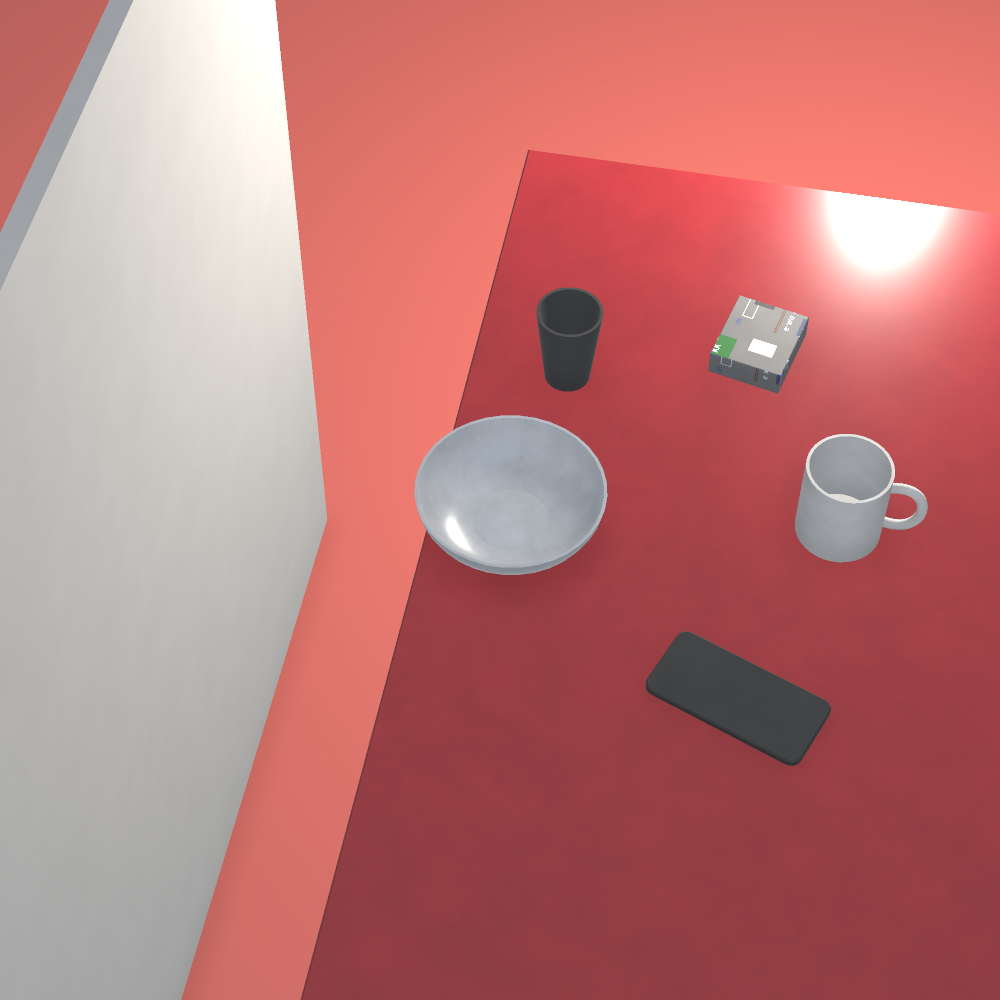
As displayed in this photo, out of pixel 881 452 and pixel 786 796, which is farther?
pixel 881 452

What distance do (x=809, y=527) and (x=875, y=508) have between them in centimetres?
7.1

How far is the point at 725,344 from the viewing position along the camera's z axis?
2150 mm

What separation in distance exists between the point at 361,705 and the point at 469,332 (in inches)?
26.64

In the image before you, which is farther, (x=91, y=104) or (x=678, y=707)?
(x=678, y=707)

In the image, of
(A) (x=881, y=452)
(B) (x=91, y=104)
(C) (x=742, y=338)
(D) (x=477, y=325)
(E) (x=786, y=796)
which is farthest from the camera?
(D) (x=477, y=325)

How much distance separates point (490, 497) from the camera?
6.760 feet

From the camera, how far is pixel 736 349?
7.040 feet

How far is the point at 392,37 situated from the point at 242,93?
1480 millimetres

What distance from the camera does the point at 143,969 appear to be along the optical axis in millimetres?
2362

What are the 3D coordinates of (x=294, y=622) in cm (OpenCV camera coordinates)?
(-27.9, 16.6, 289.3)

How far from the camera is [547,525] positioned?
2.04 meters

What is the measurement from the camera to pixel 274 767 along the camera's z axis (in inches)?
108.84

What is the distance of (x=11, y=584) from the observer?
5.682 feet

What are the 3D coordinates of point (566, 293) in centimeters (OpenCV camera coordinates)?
(6.6, -20.4, 210.9)

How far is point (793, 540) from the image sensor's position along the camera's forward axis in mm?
2036

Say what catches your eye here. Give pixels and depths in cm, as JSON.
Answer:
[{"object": "mug", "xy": [852, 480], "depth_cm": 204.4}, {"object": "bowl", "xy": [510, 494], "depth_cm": 206.3}]

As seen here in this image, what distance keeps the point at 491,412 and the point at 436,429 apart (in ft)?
3.23
